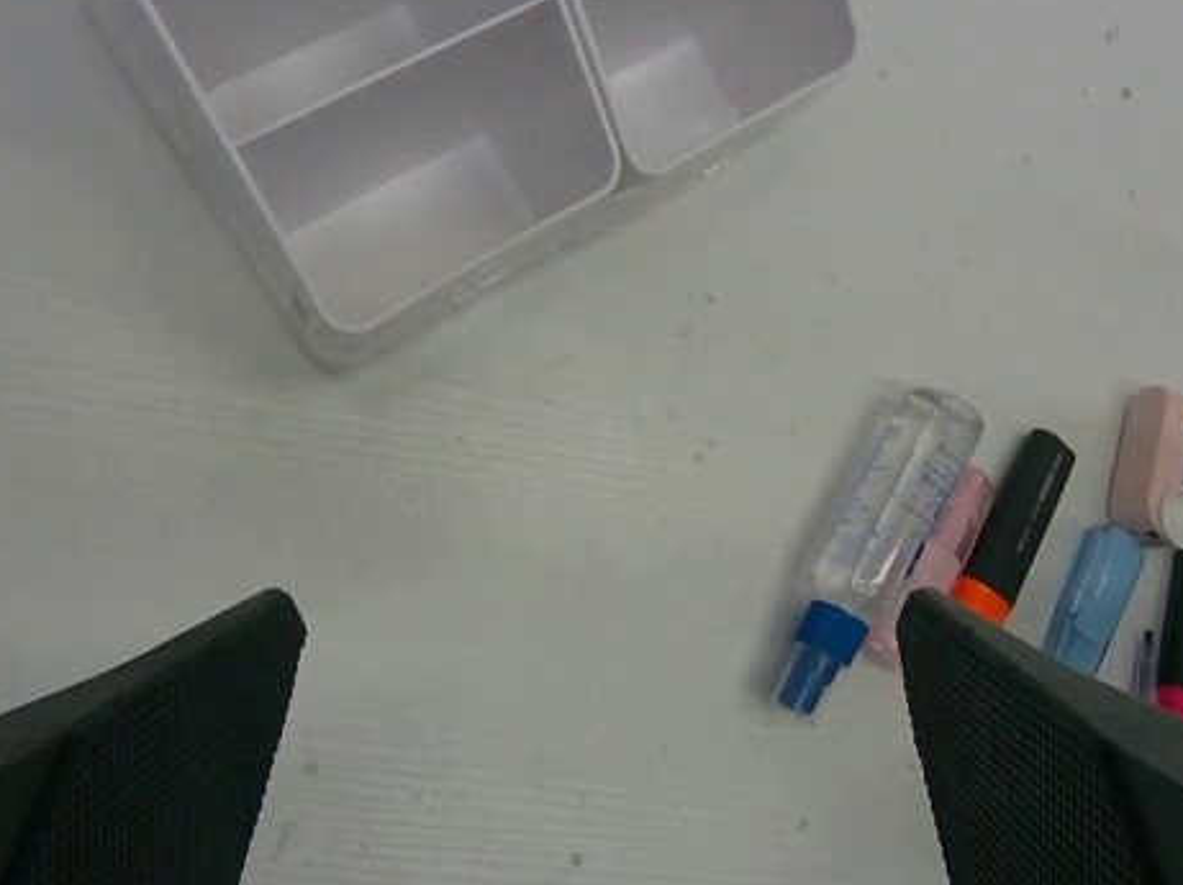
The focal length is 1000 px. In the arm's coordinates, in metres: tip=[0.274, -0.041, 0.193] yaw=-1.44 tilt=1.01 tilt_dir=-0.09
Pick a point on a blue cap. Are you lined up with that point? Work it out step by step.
Blue cap: at (835, 632)
Where the gripper would land, going straight down: (415, 629)
Error right in the image: about 0.141 m
Error up in the image: about 0.000 m
Image right, in the arm's axes = (cos(yaw), sin(yaw)) = (cos(-1.44), sin(-1.44)) = (0.130, -0.991)
Image up, in the arm's axes = (-sin(yaw), cos(yaw)) = (0.991, 0.130)
Move = error right * image right + error up * image up = 0.141 * (0.130, -0.991) + 0.000 * (0.991, 0.130) = (0.018, -0.140) m
Target = tip + move = (0.274, -0.041) + (0.018, -0.140) = (0.292, -0.181) m
Length of the move = sqrt(0.018^2 + (-0.140)^2) = 0.141 m
Lined up (within 0.02 m)? 0.141 >= 0.02, so no
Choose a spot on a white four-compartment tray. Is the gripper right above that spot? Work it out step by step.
White four-compartment tray: at (460, 286)
Where the gripper would land, going straight down: (415, 629)
Error right in the image: about 0.002 m
Error up in the image: about 0.098 m
Image right, in the arm's axes = (cos(yaw), sin(yaw)) = (cos(-1.44), sin(-1.44)) = (0.130, -0.991)
Image up, in the arm's axes = (-sin(yaw), cos(yaw)) = (0.991, 0.130)
Move = error right * image right + error up * image up = 0.002 * (0.130, -0.991) + 0.098 * (0.991, 0.130) = (0.097, 0.011) m
Target = tip + move = (0.274, -0.041) + (0.097, 0.011) = (0.371, -0.030) m
Length of the move = sqrt(0.097^2 + 0.011^2) = 0.098 m
Lined up (within 0.02 m)? 0.098 >= 0.02, so no
